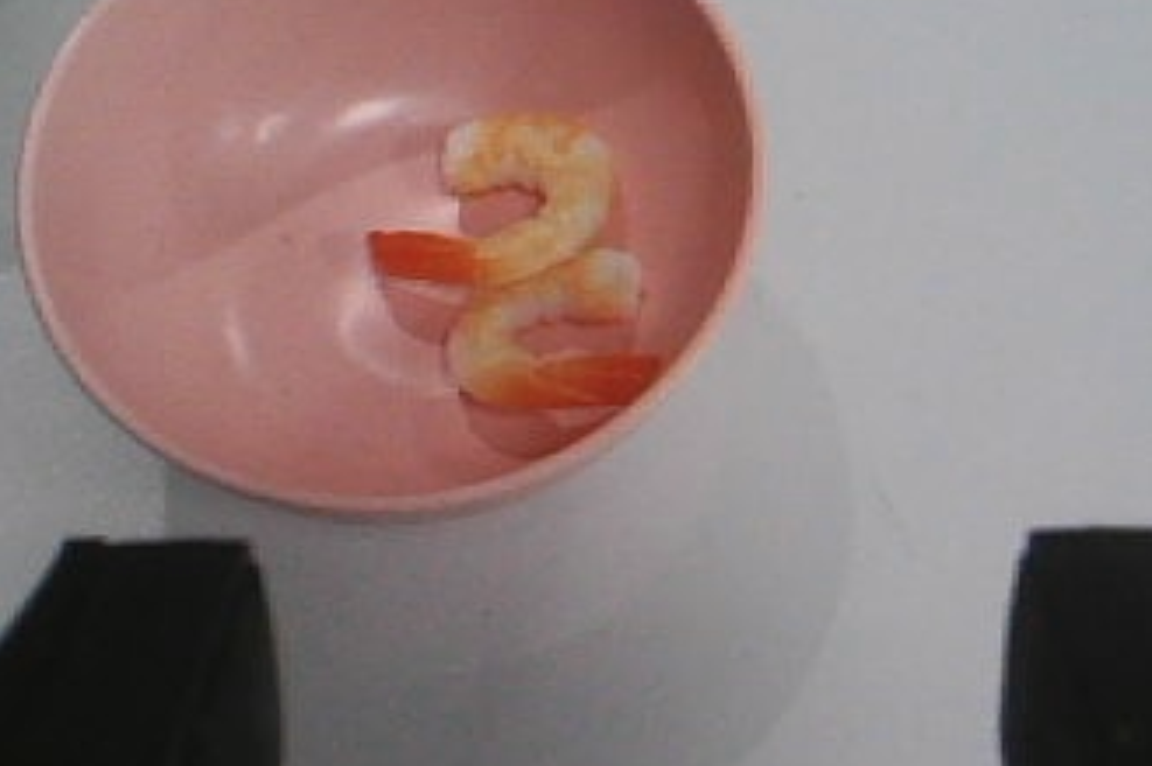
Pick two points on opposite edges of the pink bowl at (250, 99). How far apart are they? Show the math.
Real size ≈ 13.4 cm
Edges: (19, 187), (758, 187)
Apparent size = 758 − 19 = 739 px
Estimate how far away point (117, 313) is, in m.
0.319
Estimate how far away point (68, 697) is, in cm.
10.0
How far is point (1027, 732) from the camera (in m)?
0.111
